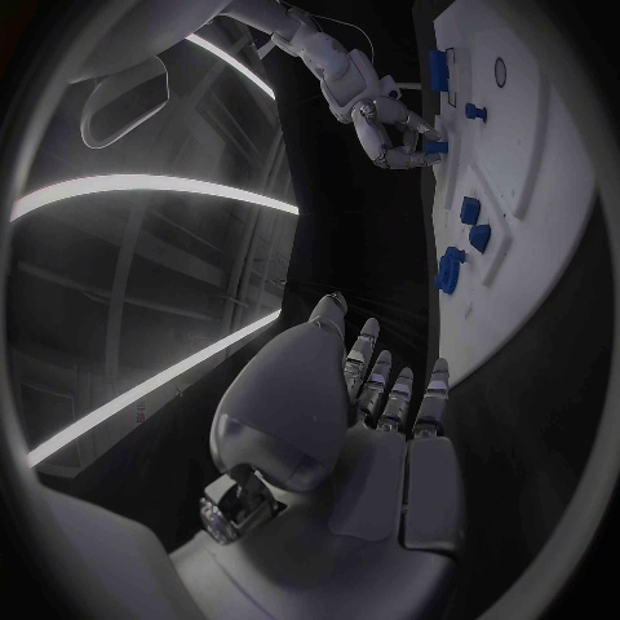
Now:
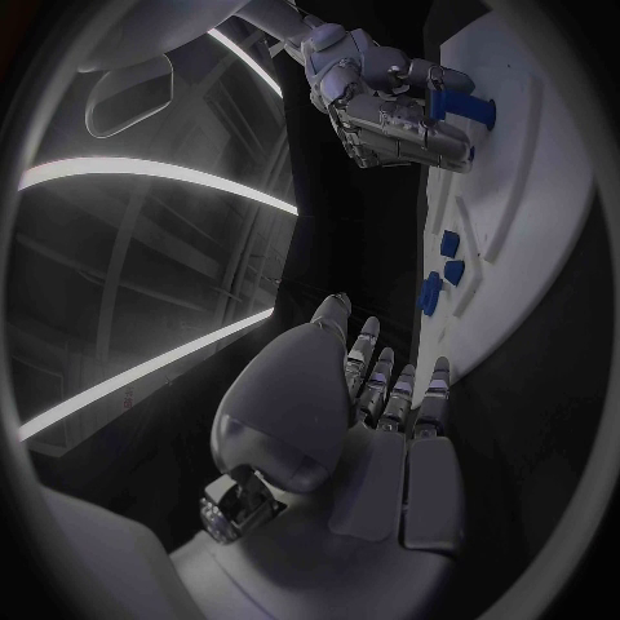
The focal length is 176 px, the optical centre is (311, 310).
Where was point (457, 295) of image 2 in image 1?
[485, 262]
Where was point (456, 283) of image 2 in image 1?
[483, 249]
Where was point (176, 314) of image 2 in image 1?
[183, 325]
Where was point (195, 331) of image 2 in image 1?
[203, 340]
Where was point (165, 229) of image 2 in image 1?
[167, 241]
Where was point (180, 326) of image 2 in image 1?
[188, 336]
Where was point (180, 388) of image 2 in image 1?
[190, 398]
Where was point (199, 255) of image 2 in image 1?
[203, 264]
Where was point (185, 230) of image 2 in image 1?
[187, 241]
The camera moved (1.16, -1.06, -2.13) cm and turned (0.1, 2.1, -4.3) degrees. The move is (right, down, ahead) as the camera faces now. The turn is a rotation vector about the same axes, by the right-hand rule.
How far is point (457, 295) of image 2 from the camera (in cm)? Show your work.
Same point in image 1: (485, 262)
Lens distortion: too large to triangulate
Depth ≈ 13.4 cm
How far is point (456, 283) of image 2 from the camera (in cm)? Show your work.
Same point in image 1: (483, 249)
Lens distortion: too large to triangulate
Depth ≈ 13.7 cm
